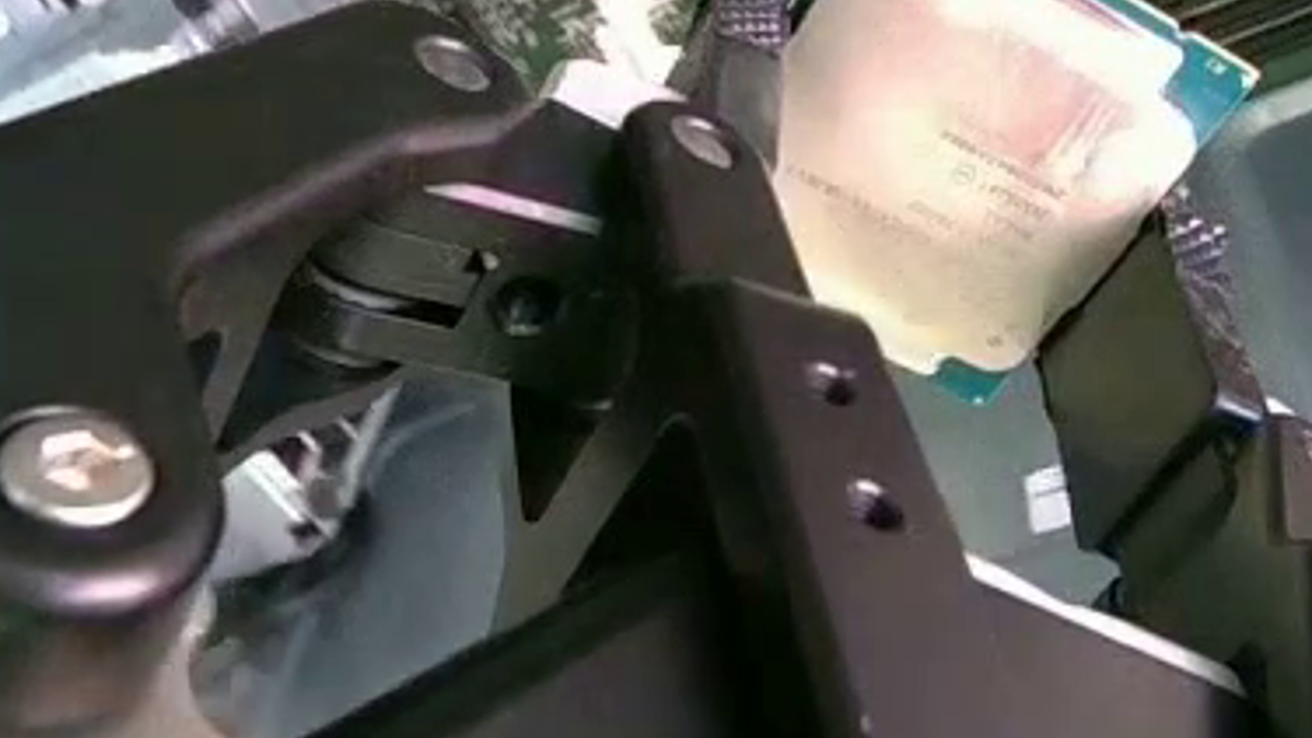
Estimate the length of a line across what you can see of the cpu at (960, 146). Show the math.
True size: about 4.2 cm
Edge pixels: (786, 42), (1125, 245)
Size in the image = sqrt((1125 - 786)^2 + (245 - 42)^2) = 395 px
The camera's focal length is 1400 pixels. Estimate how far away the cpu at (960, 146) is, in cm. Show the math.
Depth = focal length * true size / size in the image = 1400 * 4.2 / 395 = 14.9 cm
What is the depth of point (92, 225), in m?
0.073
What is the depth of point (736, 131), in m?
0.123
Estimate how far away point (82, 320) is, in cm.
6.8
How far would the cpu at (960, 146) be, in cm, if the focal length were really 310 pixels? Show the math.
Depth = focal length * true size / size in the image = 310 * 4.2 / 395 = 3.3 cm
